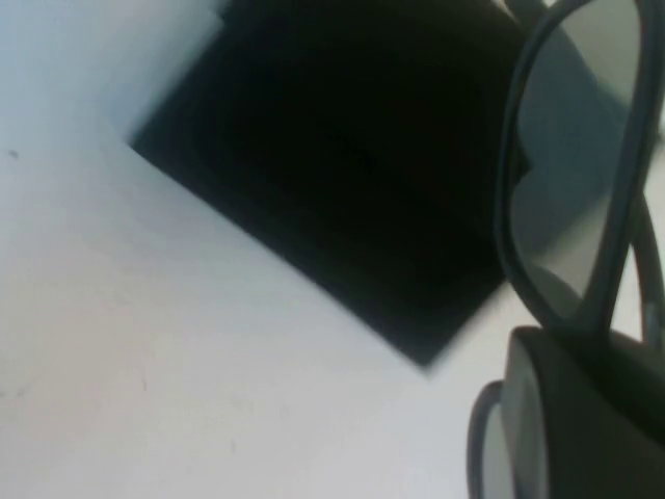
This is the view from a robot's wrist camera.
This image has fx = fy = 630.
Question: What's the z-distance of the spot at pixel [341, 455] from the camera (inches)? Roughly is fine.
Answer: 12 in

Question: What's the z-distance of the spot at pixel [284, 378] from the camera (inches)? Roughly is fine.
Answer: 12 in

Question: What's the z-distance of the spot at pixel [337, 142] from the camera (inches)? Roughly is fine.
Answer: 11 in

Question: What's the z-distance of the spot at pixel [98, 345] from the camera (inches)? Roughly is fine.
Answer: 12 in

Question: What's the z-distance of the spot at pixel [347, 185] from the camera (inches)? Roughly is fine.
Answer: 11 in

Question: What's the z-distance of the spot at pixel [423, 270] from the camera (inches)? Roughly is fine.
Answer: 11 in

